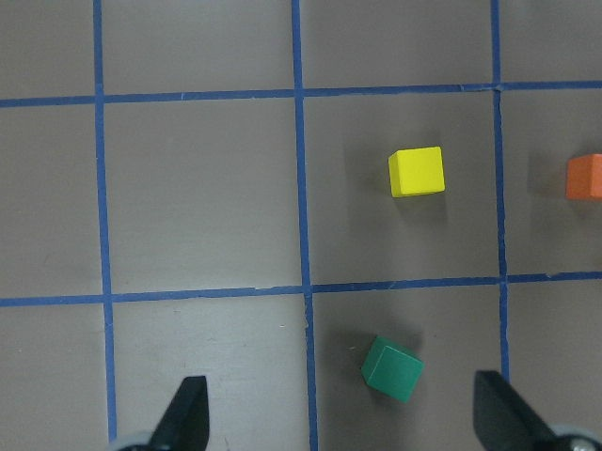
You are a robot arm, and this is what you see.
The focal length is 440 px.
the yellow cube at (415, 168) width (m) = 0.06
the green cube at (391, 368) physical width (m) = 0.06
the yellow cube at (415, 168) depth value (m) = 0.48
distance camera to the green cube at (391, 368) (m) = 0.48
